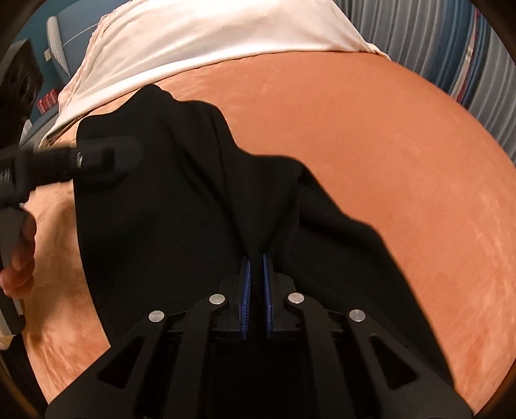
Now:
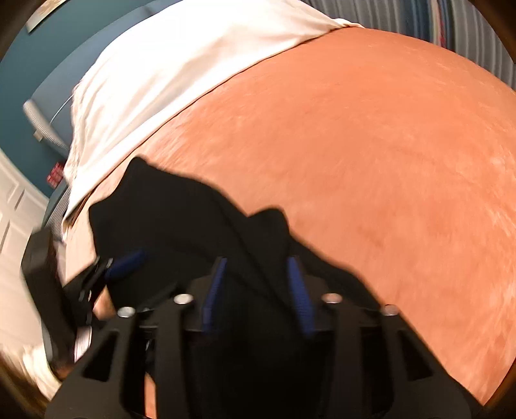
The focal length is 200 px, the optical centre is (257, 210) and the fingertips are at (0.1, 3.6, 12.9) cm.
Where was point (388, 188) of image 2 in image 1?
[396, 179]
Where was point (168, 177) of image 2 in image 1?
[183, 103]
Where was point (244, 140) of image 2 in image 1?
[268, 103]
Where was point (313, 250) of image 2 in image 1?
[332, 199]
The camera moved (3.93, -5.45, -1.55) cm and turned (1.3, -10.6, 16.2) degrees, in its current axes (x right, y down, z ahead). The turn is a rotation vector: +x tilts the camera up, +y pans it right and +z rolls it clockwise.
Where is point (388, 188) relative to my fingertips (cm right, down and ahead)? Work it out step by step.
Match in image 1: (396, 179)
Lens distortion: too large to triangulate
Depth ≈ 16.3 cm
Right of the camera ≈ 12.6 cm
Down from the camera ≈ -2.1 cm
From the fingertips = (right, down, depth) - fingertips = (12.6, -2.1, 16.3) - (0.1, 3.6, 12.9) = (12.5, -5.7, 3.4) cm
Between the fingers? no
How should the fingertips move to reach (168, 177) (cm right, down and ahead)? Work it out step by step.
Match in image 1: (183, 103)
Lens distortion: too large to triangulate
Depth ≈ 28.1 cm
Right of the camera ≈ -13.6 cm
Down from the camera ≈ -5.0 cm
From the fingertips = (right, down, depth) - fingertips = (-13.6, -5.0, 28.1) - (0.1, 3.6, 12.9) = (-13.7, -8.6, 15.2) cm
Between the fingers? no
